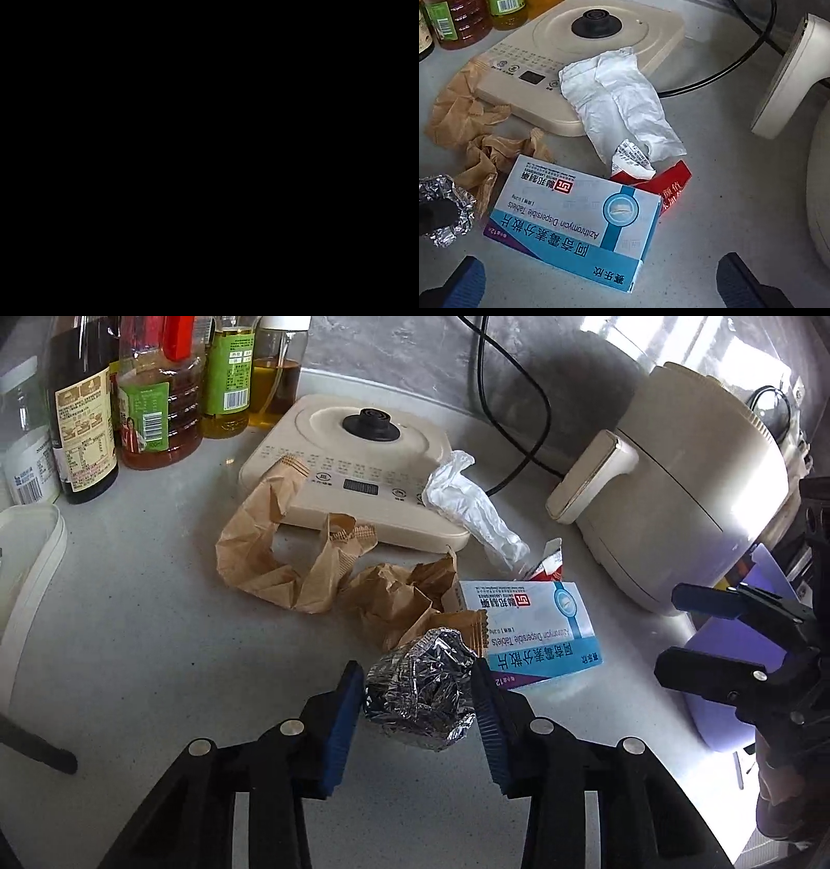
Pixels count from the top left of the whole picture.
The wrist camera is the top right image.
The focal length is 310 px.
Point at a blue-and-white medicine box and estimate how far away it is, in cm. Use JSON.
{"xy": [580, 223], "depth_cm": 18.9}
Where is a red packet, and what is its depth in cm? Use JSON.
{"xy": [665, 185], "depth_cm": 21.1}
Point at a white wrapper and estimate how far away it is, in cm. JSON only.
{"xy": [615, 102], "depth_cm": 24.0}
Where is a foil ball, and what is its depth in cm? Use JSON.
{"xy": [463, 209], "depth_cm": 19.0}
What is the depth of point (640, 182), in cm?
20.7
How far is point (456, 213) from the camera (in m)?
0.18
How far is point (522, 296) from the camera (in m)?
0.19
